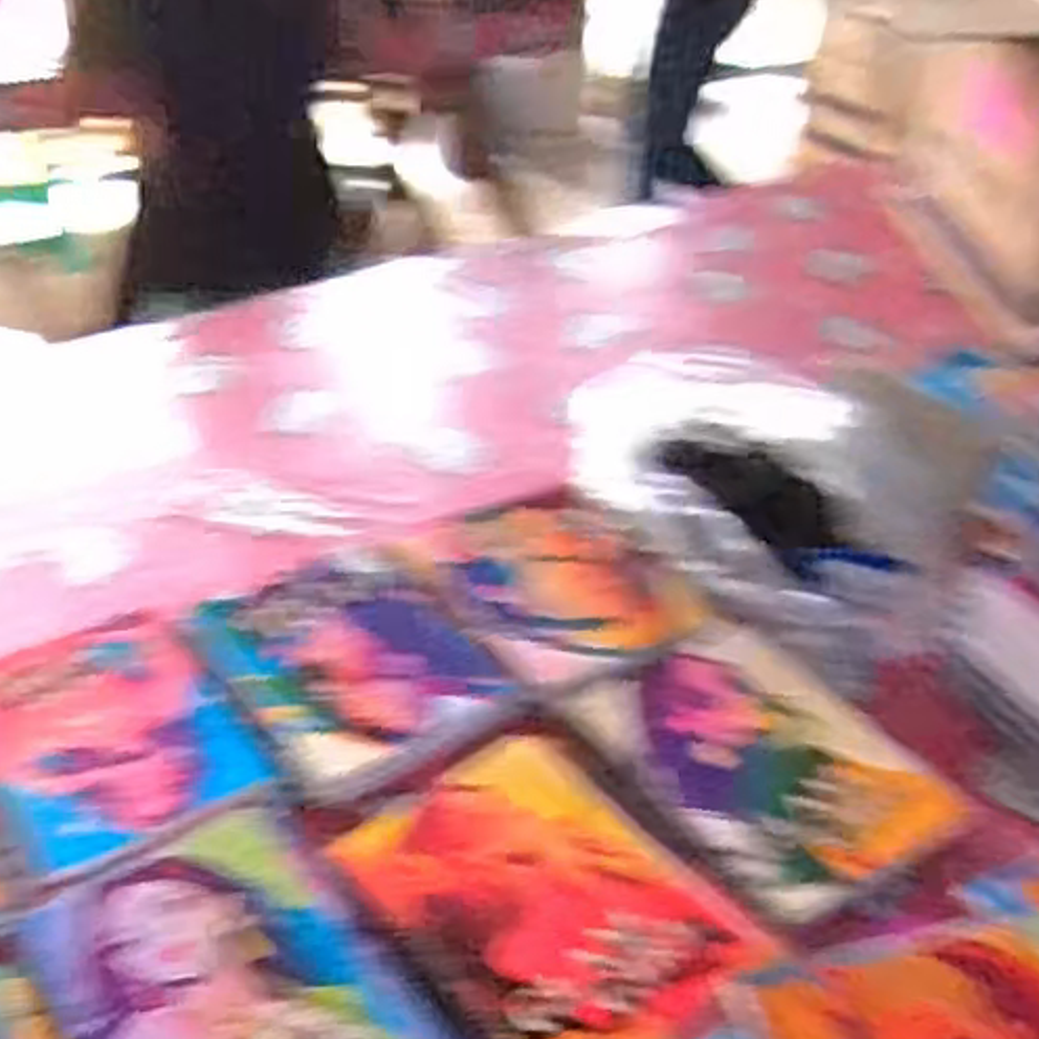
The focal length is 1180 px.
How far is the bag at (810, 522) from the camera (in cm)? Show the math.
Edges: (586, 381), (942, 627)
Physical size ≈ 32.9 cm
Size in the image = sqrt((942 - 586)^2 + (627 - 381)^2) = 433 px
Distance = focal length * physical size / size in the image = 1180 * 32.9 / 433 = 89.7 cm
